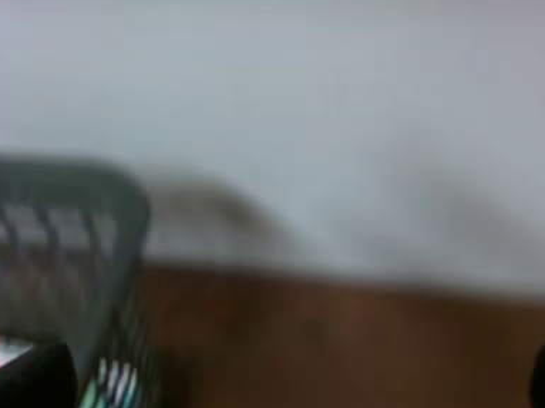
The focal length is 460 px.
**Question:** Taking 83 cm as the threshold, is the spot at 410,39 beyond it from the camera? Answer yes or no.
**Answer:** no

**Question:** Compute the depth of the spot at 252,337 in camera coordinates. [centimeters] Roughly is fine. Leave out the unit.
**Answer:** 54

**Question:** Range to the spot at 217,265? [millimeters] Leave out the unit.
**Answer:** 620

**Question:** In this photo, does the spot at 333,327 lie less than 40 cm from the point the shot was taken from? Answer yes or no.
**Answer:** no

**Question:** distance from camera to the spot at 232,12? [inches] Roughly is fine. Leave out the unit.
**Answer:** 15

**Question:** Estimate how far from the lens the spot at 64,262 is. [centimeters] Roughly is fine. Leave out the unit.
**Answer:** 42

